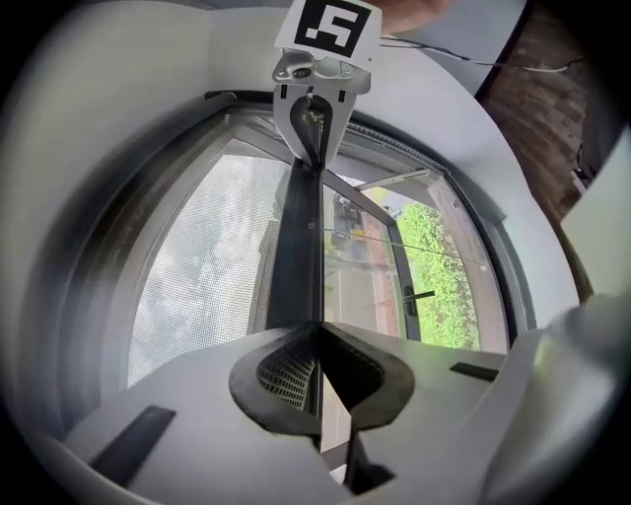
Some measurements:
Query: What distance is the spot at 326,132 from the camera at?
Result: 14.7 cm, roughly.
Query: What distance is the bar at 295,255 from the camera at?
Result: 12.4 cm, roughly.
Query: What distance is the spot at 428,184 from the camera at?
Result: 51.6 cm, roughly.
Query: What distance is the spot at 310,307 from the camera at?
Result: 11.3 cm, roughly.
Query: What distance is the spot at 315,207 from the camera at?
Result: 14.8 cm, roughly.
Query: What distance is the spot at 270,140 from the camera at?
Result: 37.3 cm, roughly.
